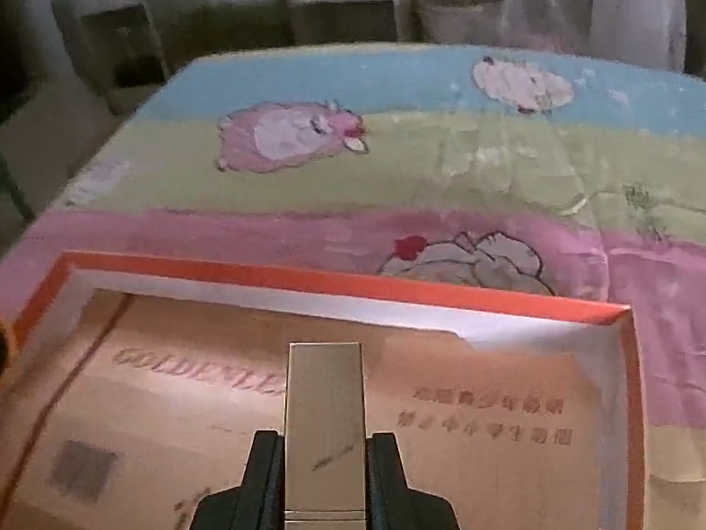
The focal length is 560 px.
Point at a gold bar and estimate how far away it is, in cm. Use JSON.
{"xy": [324, 467], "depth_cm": 11.1}
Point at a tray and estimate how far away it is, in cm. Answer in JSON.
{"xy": [627, 409], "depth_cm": 19.3}
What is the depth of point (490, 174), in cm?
33.6
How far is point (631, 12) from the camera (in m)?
1.00
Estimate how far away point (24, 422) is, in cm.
24.9
